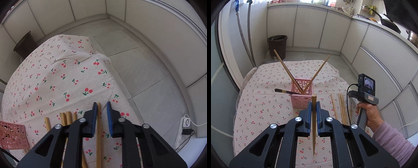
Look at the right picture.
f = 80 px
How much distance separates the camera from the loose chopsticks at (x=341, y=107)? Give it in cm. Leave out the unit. 34.2
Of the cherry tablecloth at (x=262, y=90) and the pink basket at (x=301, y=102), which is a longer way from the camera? cherry tablecloth
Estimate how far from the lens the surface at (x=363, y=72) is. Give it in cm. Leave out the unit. 82.0
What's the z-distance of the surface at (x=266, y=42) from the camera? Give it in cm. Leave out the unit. 86.0
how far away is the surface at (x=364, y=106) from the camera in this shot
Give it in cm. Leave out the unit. 21.5
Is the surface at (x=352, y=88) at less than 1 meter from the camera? Yes.
